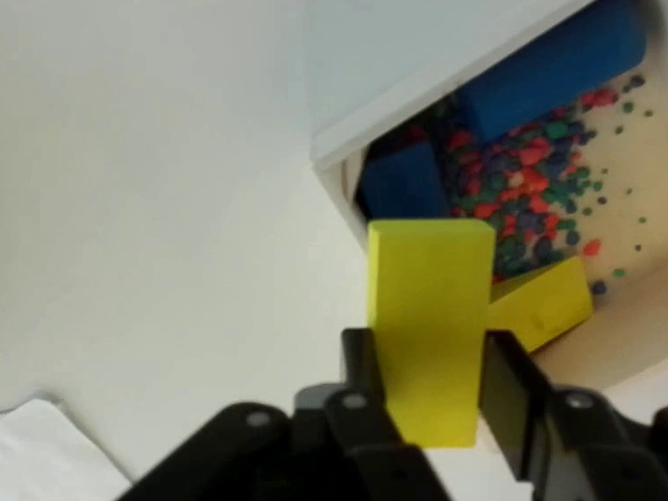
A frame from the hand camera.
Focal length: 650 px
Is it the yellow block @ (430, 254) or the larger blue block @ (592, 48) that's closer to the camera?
yellow block
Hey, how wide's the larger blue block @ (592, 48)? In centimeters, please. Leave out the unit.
2.5
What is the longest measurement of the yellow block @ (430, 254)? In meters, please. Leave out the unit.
0.057
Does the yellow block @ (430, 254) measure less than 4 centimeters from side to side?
yes
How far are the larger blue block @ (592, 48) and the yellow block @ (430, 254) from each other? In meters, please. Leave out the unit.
0.126
